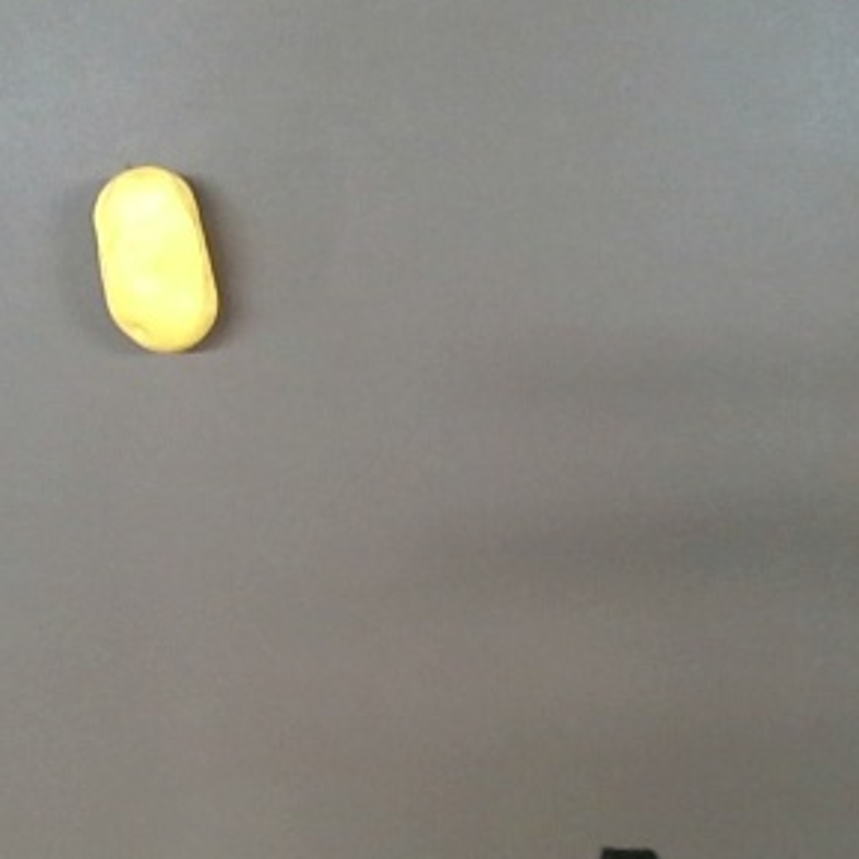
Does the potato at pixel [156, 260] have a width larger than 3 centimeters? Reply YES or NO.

YES

